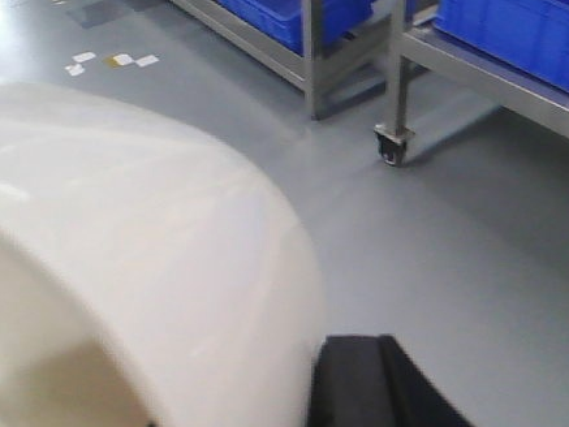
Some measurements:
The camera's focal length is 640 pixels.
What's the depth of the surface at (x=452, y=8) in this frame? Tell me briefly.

Looks like 1.35 metres.

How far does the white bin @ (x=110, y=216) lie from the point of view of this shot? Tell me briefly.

Approximately 0.10 metres.

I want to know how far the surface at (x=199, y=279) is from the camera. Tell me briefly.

About 0.10 metres from the camera.

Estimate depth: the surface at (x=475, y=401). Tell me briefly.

Somewhere near 1.18 metres.

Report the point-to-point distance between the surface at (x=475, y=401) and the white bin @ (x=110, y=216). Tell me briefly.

1.20 metres or so.

